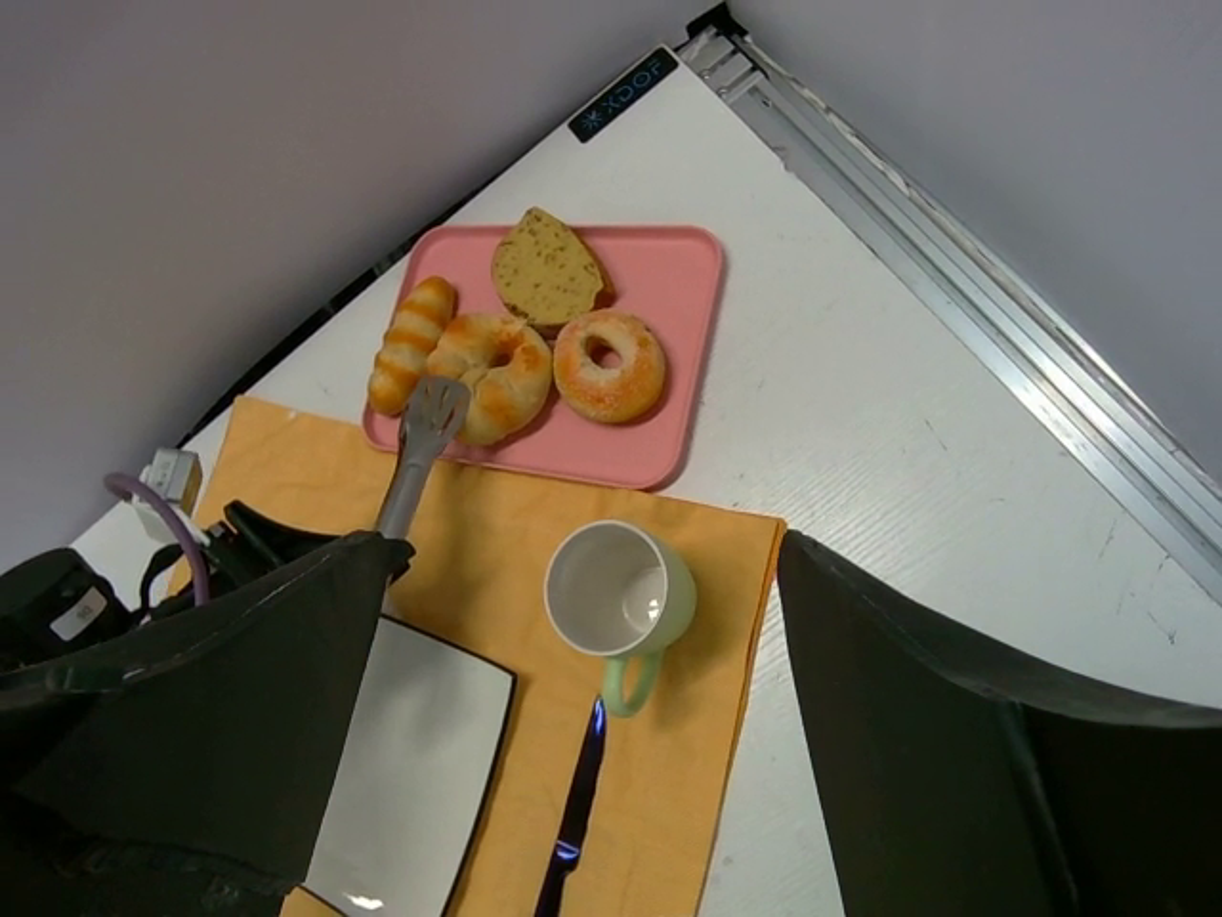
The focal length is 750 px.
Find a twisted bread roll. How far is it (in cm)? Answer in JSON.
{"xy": [422, 316], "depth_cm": 65.1}
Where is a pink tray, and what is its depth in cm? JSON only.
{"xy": [663, 268], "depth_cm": 61.0}
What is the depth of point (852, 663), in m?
0.11
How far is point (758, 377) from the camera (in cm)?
55.8
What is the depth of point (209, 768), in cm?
8.5
